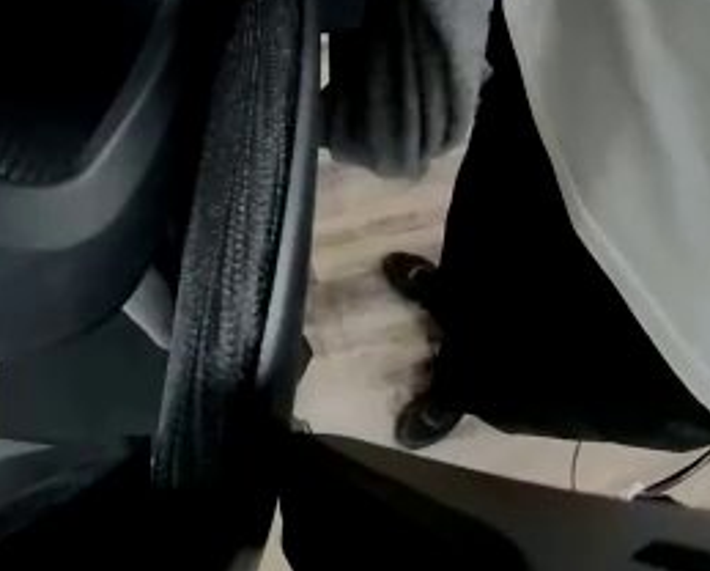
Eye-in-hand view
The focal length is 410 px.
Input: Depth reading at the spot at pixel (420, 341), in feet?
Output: The camera is separated from the spot at pixel (420, 341) by 4.0 ft.
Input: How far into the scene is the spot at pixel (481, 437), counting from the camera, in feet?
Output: The spot at pixel (481, 437) sits 3.8 ft from the camera.
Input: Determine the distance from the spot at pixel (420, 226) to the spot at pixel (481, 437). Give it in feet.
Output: The estimated distance from the spot at pixel (481, 437) to the spot at pixel (420, 226) is 2.1 ft.
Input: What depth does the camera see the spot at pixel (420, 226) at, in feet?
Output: The spot at pixel (420, 226) has a depth from the camera of 4.5 ft.
